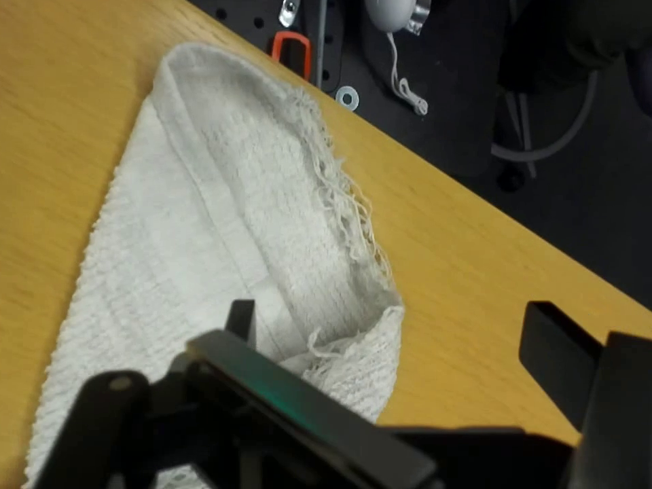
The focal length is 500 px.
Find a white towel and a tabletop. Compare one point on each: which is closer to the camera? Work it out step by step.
White towel: at (212, 231), depth ≈ 23.3 cm
Tabletop: at (471, 352), depth ≈ 29.4 cm
Compare the depths: 23.3 < 29.4
Answer: white towel
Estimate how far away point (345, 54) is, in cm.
36.0
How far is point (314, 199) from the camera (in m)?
0.248
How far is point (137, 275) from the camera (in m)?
0.223
